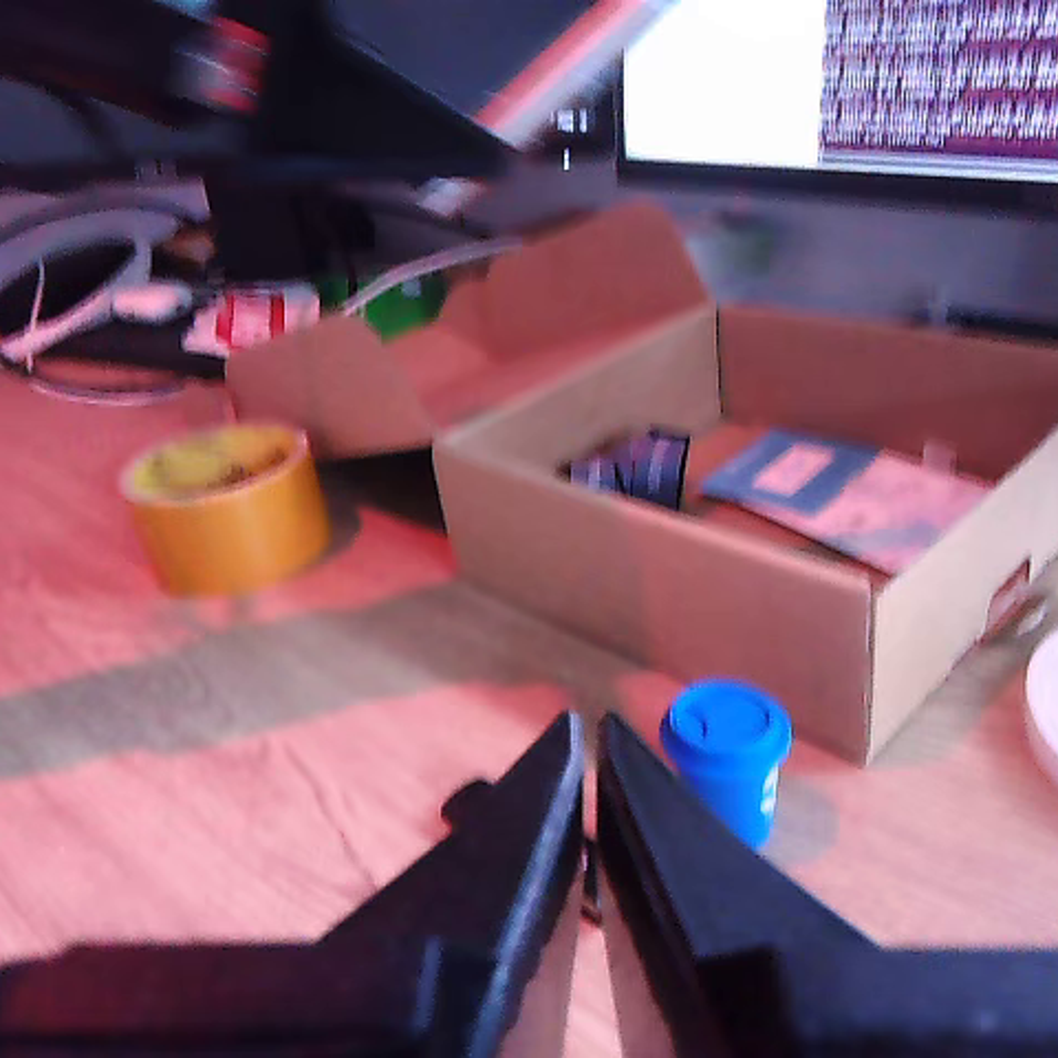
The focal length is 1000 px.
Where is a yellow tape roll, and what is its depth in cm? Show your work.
Position in the image: (228, 501)
Edge pixels: (142, 535), (318, 484)
Size in the image = √((318 - 142)² + (535 - 484)²) = 183 px
Actual size ≈ 8.0 cm
Depth = focal length · actual size / size in the image = 1000 · 8.0 / 183 = 43.7 cm
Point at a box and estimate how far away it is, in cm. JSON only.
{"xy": [549, 347], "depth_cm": 63.4}
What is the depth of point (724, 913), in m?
0.082
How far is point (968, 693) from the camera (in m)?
0.348
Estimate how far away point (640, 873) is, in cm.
9.1
